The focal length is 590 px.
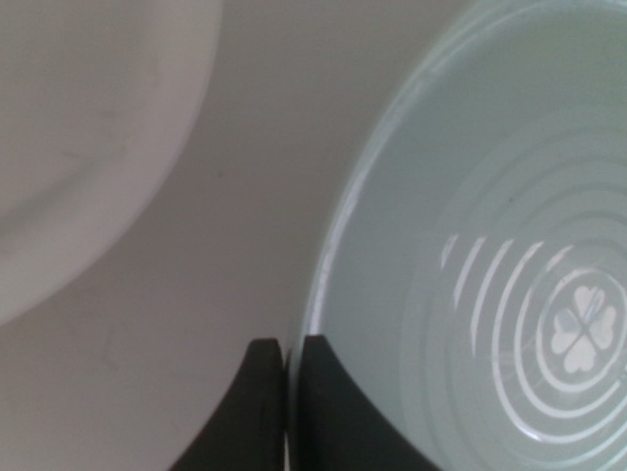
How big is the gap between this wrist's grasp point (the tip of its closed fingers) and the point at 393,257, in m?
0.036

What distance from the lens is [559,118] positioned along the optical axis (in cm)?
14.1

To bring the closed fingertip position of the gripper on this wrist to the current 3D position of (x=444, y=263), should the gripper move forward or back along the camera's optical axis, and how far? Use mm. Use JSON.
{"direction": "forward", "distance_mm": 20}

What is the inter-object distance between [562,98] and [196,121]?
90 millimetres

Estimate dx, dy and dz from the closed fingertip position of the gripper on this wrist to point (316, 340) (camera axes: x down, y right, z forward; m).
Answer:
(-0.009, 0.003, -0.003)

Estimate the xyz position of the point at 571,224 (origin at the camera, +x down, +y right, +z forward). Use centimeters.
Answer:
(-0.3, 6.2, 14.6)

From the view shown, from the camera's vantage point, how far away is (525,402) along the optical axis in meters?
0.149

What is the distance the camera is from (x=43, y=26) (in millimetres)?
143

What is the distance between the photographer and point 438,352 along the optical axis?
14.1 centimetres

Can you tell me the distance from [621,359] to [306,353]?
0.310 feet

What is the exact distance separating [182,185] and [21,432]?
0.247 ft

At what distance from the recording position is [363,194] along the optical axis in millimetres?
133

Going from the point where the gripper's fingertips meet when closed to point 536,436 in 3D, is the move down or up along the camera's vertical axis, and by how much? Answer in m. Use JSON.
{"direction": "down", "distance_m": 0.021}

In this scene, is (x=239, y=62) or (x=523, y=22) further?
(x=239, y=62)

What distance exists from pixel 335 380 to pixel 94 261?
0.081m

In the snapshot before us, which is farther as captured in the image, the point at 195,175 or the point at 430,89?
the point at 195,175

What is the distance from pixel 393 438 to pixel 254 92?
10.6 cm

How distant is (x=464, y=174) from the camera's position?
137 millimetres

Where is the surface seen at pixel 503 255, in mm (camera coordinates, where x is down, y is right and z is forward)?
(5, 45, 142)

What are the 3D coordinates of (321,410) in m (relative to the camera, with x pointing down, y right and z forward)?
(0.026, 0.001, 0.088)

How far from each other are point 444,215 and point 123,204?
0.263 ft

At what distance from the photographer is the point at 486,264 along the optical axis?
0.141 m

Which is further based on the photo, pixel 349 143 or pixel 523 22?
pixel 349 143

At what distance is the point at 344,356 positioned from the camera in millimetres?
135

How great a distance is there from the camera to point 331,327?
0.134 meters
